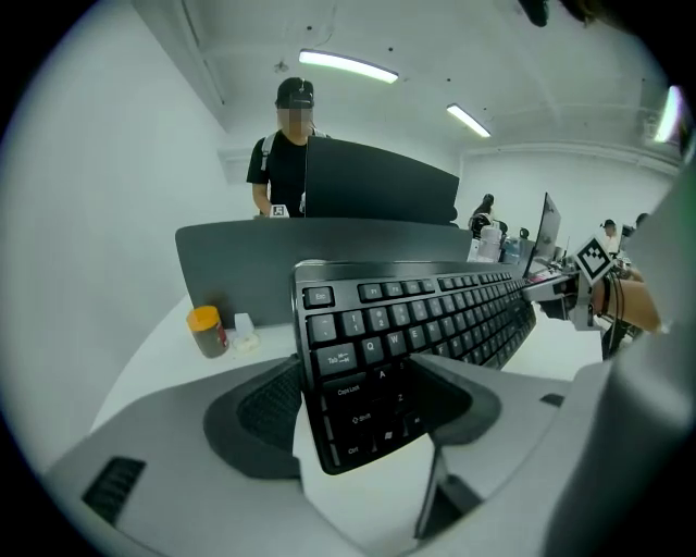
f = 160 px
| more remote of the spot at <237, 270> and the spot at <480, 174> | the spot at <480, 174> |
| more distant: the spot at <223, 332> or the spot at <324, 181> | the spot at <324, 181> |
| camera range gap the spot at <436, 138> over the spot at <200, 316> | 261 cm |
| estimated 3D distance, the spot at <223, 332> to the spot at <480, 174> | 497 cm |
